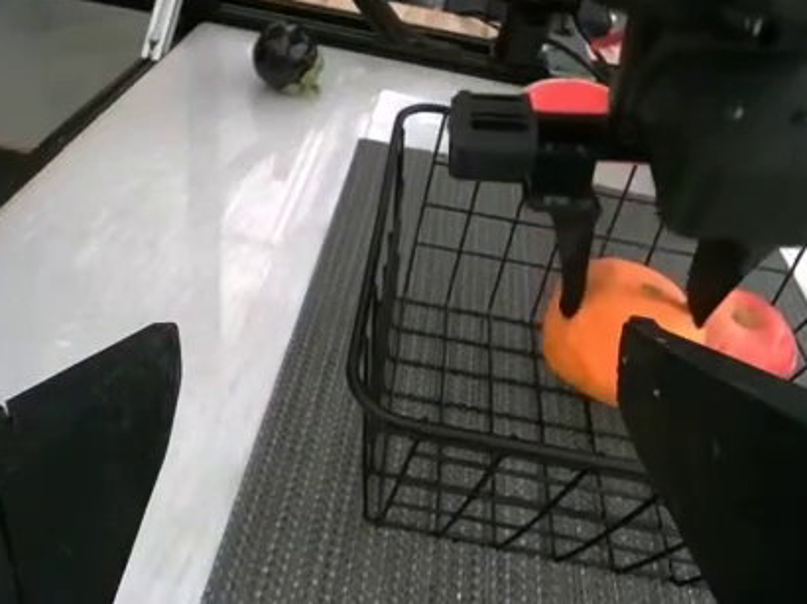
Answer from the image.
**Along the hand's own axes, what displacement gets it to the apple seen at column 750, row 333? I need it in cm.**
right: 20.2 cm / down: 10.7 cm / forward: 20.5 cm

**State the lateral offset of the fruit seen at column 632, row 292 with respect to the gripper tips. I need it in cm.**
right: 11.9 cm

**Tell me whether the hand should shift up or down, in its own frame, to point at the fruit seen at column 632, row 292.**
down

